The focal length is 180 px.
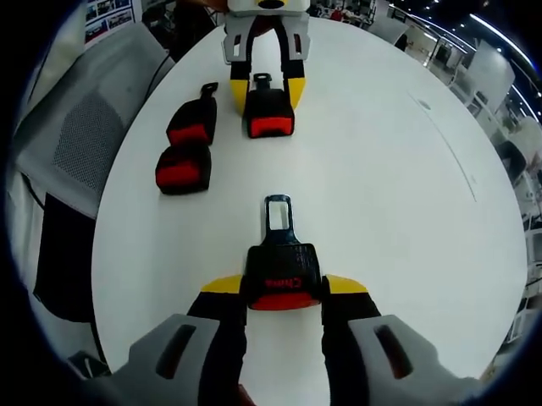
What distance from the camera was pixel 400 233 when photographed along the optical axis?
0.152m

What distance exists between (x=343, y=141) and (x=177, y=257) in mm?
218

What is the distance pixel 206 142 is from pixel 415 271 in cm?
25.7

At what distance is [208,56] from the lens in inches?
13.94

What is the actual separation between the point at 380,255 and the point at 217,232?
14.8cm

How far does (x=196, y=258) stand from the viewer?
13.4cm

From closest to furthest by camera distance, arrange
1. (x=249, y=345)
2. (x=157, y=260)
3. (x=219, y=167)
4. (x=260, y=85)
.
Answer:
(x=249, y=345) → (x=157, y=260) → (x=219, y=167) → (x=260, y=85)

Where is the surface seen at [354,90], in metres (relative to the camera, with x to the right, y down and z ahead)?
(0.151, -0.221, 0.276)

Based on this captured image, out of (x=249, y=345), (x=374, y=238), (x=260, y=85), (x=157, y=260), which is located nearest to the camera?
(x=249, y=345)

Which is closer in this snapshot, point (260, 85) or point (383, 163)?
point (383, 163)

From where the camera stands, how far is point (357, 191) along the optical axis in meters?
0.171

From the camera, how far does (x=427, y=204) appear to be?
6.72 inches

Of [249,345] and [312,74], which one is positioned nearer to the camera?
[249,345]

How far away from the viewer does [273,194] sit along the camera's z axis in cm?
16.3

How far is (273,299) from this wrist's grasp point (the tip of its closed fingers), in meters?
0.022

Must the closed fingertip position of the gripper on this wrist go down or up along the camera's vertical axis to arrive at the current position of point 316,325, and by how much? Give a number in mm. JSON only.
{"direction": "down", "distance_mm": 34}

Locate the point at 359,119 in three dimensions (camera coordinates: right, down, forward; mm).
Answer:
(124, -125, 229)

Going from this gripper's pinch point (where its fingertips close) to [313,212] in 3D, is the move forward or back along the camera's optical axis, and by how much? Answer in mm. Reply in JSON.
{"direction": "forward", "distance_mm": 32}

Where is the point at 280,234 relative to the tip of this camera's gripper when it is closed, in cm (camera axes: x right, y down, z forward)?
(-0.1, -3.7, 1.3)

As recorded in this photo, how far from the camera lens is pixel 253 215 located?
15.4 cm

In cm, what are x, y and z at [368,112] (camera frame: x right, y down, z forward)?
(15.4, -15.2, 24.4)

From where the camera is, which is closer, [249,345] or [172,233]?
[249,345]

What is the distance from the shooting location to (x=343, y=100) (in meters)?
0.252

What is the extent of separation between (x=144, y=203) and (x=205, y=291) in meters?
0.130

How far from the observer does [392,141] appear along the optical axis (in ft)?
0.705

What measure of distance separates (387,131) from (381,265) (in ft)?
0.670

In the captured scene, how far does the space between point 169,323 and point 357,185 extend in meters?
0.189
